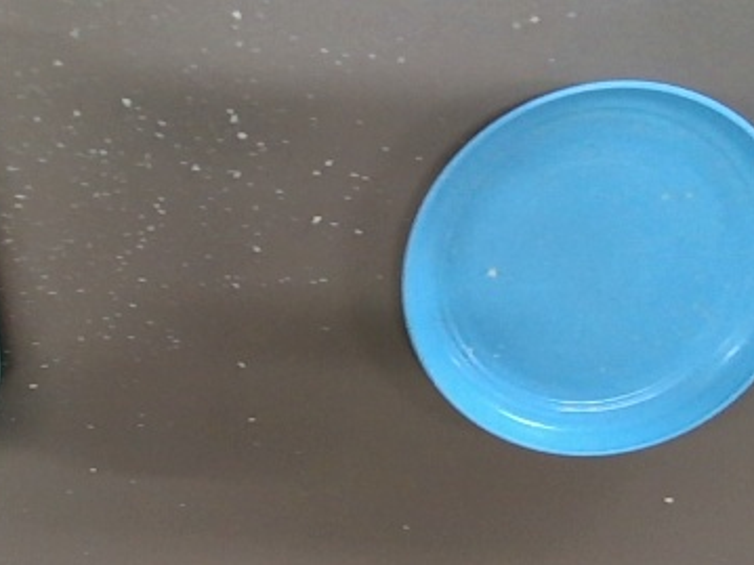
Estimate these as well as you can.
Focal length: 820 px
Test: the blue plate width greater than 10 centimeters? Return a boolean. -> True
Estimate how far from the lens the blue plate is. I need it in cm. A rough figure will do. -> 42
